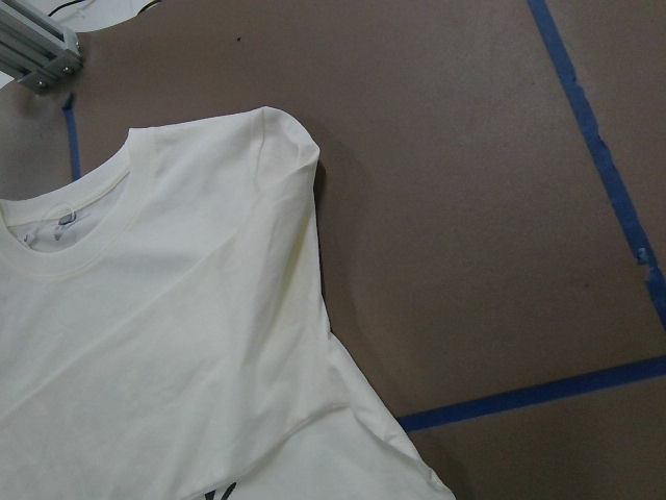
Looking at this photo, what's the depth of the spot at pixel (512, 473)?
274mm
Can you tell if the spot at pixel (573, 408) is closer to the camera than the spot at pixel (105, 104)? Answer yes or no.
yes
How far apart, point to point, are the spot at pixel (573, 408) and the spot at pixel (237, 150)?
292mm
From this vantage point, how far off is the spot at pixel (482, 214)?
307mm
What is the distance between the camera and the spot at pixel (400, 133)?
337mm
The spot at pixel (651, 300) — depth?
266mm
